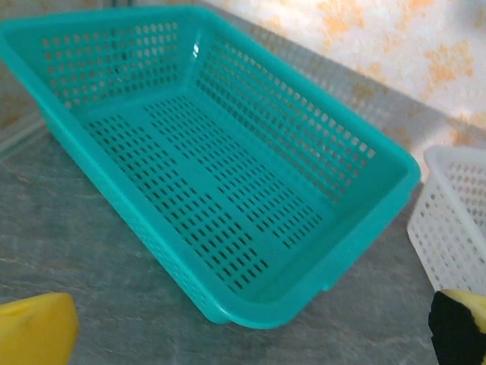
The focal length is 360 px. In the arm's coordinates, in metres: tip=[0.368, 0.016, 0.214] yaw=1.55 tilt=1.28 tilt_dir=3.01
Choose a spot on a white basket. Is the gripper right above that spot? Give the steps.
White basket: at (462, 243)
Going straight down, the gripper lands: below the image
Offset right in the image ≈ 0.240 m
Offset up in the image ≈ 0.151 m
Image right, in the arm's axes = (cos(yaw), sin(yaw)) = (cos(1.55), sin(1.55)) = (0.021, 1.000)
Image up, in the arm's axes = (-sin(yaw), cos(yaw)) = (-1.000, 0.021)
Move = offset right * image right + offset up * image up = 0.240 * (0.021, 1.000) + 0.151 * (-1.000, 0.021) = (-0.146, 0.243) m
Goal = tip + move = (0.368, 0.016) + (-0.146, 0.243) = (0.222, 0.259) m
Distance to move = sqrt((-0.146)^2 + 0.243^2) = 0.283 m
Lined up (within 0.02 m)? 0.283 >= 0.02, so no
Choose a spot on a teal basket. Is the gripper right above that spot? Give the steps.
Teal basket: at (252, 183)
Going straight down, the gripper lands: below the image
Offset right in the image ≈ 0.067 m
Offset up in the image ≈ 0.250 m
Image right, in the arm's axes = (cos(yaw), sin(yaw)) = (cos(1.55), sin(1.55)) = (0.021, 1.000)
Image up, in the arm's axes = (-sin(yaw), cos(yaw)) = (-1.000, 0.021)
Move = offset right * image right + offset up * image up = 0.067 * (0.021, 1.000) + 0.250 * (-1.000, 0.021) = (-0.249, 0.072) m
Goal = tip + move = (0.368, 0.016) + (-0.249, 0.072) = (0.119, 0.088) m
Distance to move = sqrt((-0.249)^2 + 0.072^2) = 0.259 m
Lined up (within 0.02 m)? 0.259 >= 0.02, so no
